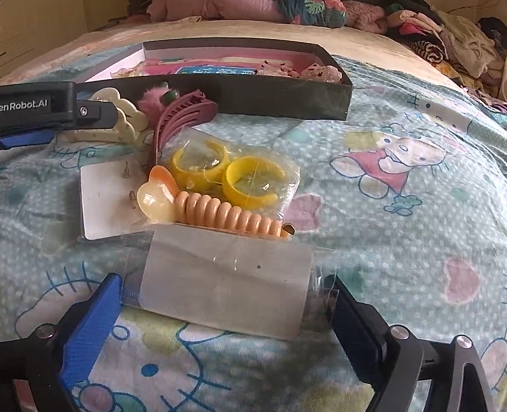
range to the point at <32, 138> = 16 cm
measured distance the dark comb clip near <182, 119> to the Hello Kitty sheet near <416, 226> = 18 cm
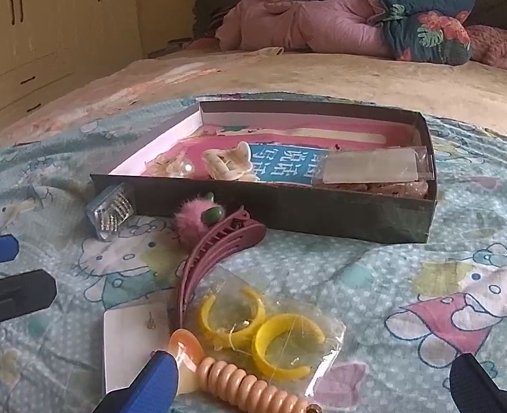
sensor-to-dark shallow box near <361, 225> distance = 23 cm
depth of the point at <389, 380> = 14 cm
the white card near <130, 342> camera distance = 17 cm
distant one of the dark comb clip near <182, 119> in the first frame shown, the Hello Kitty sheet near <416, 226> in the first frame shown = the dark comb clip
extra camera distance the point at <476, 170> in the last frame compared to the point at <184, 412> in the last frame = 17 cm
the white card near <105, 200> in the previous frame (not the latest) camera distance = 13 cm
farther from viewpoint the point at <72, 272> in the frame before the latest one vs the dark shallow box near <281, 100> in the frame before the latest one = the dark shallow box near <281, 100> in the frame before the latest one
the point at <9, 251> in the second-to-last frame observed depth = 11 cm
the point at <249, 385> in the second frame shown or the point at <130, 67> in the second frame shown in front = the point at <249, 385> in the second frame shown
